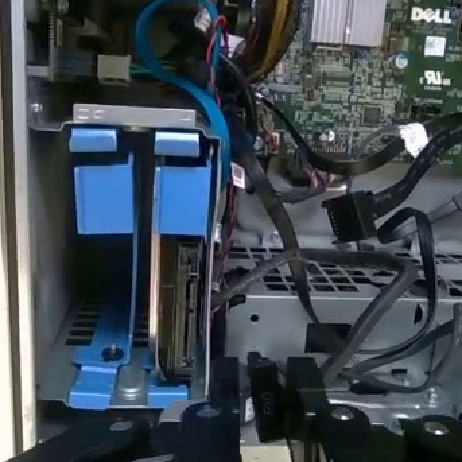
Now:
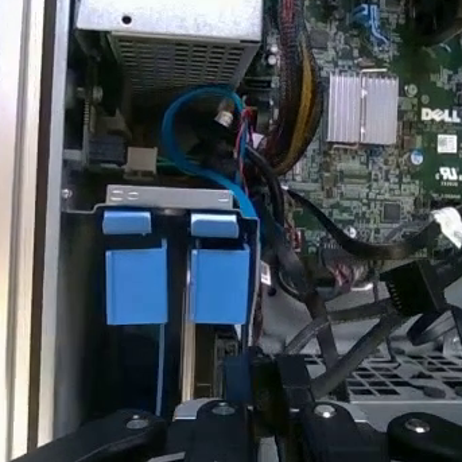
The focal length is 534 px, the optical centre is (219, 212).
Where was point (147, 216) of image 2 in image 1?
[112, 134]
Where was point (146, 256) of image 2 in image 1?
[112, 172]
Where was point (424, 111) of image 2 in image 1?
[415, 10]
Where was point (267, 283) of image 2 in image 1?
[240, 186]
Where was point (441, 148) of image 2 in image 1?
[428, 51]
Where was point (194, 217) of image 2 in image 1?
[158, 136]
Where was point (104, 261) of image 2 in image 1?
[73, 176]
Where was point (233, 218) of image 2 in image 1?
[196, 138]
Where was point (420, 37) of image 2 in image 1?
out of view
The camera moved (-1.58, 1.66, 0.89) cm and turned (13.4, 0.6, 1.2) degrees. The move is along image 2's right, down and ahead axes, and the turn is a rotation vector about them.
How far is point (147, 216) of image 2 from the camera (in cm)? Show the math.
Same point in image 1: (112, 134)
Lens distortion: small
Corrected for the turn = (112, 134) rotated by (-13.4, -0.6, -1.2) degrees = (107, 262)
Parallax in y = 262 - 216 = 46 px
Pixels from centre = 262 - 212 = 50 px
Depth = (focal length · move down - pixels from centre · move ahead) / parallax = (534 · 1.66 - 50 · 0.89) / 46 = (886.44 - 44.5) / 46 = 841.94 / 46 = 18.3 cm
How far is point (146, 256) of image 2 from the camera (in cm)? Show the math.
Same point in image 1: (112, 172)
Lens distortion: small
Corrected for the turn = (112, 172) rotated by (-13.4, -0.6, -1.2) degrees = (105, 300)
Parallax in y = 300 - 256 = 44 px
Pixels from centre = 300 - 212 = 88 px
Depth = (focal length · move down - pixels from centre · move ahead) / parallax = (534 · 1.66 - 88 · 0.89) / 44 = (886.44 - 78.32) / 44 = 808.12 / 44 = 18.4 cm
